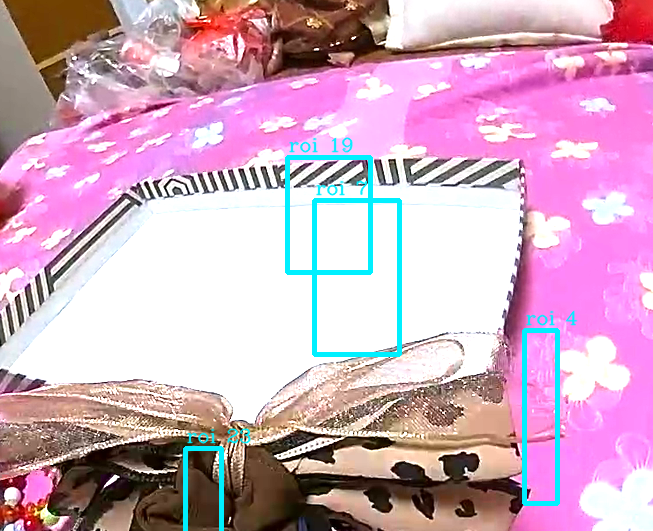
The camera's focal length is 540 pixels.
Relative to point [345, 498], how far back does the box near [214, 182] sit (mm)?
322 mm
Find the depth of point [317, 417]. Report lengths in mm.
120 mm
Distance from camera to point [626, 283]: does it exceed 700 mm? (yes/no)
No
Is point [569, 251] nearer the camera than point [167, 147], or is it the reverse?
Point [569, 251]
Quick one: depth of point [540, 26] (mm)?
801 mm
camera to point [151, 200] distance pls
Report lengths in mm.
471 mm
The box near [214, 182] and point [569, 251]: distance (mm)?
274 mm
